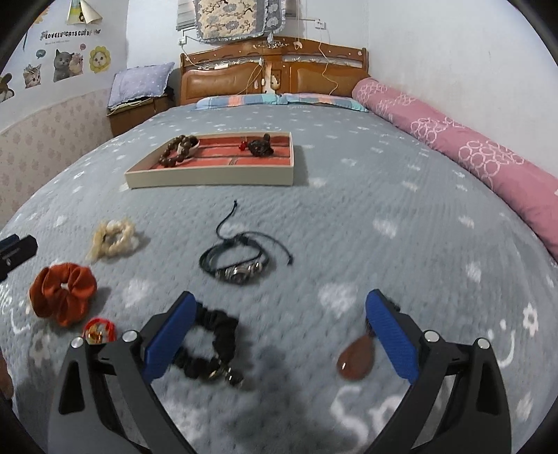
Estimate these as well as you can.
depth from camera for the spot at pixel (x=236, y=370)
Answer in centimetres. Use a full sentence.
The spot at pixel (x=236, y=370) is at a depth of 12.7 centimetres.
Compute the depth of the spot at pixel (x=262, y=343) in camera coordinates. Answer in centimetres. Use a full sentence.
From the lens, the spot at pixel (x=262, y=343) is about 14.7 centimetres away.
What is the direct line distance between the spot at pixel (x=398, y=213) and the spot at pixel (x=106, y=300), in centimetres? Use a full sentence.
The distance from the spot at pixel (x=398, y=213) to the spot at pixel (x=106, y=300) is 39.3 centimetres.
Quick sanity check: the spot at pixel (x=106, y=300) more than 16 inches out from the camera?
No
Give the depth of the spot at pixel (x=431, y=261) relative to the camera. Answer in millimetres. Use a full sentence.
The range from the camera to the spot at pixel (x=431, y=261) is 207 millimetres.
